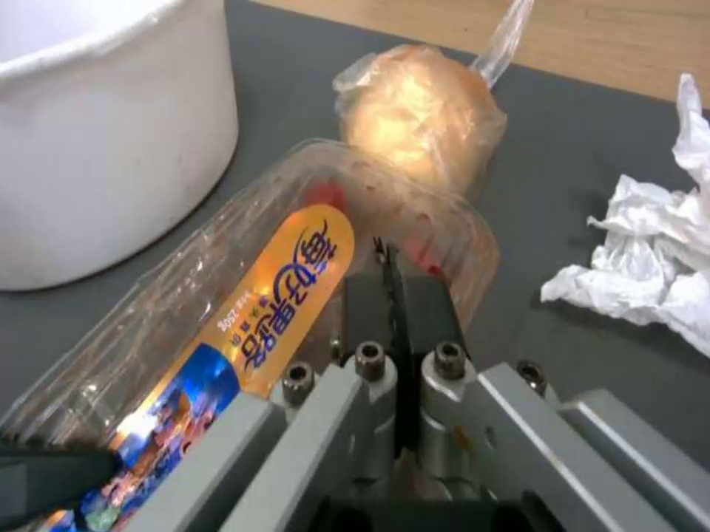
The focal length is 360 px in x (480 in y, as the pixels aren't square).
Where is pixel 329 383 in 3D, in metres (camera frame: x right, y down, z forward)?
(-0.006, 0.019, 0.078)

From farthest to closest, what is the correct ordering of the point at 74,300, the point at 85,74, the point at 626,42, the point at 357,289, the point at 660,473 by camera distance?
the point at 626,42, the point at 74,300, the point at 85,74, the point at 357,289, the point at 660,473

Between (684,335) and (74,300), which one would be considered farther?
(74,300)

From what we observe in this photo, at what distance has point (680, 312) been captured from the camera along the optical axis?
13.6 centimetres

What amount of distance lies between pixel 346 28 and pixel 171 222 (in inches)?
10.27

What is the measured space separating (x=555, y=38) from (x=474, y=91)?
0.205m

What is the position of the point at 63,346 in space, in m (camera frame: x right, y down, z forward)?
(-0.150, 0.032, 0.182)

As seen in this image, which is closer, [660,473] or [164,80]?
[660,473]

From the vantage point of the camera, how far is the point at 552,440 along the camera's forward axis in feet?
0.205

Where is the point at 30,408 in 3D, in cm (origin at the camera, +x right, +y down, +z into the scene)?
(-15.0, 5.0, 16.3)

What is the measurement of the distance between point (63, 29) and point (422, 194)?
0.321m

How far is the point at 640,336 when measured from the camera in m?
0.150

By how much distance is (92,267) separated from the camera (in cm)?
20.4

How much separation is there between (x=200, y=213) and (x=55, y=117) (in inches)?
3.42

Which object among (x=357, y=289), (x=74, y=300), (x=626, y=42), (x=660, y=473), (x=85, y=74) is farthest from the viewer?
(x=626, y=42)

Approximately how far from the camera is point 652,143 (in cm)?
21.9

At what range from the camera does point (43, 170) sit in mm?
165

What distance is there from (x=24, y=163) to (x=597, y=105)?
0.336 meters

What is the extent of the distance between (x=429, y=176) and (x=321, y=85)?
0.174 m

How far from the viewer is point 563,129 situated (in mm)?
240

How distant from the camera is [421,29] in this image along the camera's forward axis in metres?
0.383

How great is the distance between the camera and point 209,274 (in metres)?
0.199

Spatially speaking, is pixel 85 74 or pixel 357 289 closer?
pixel 357 289
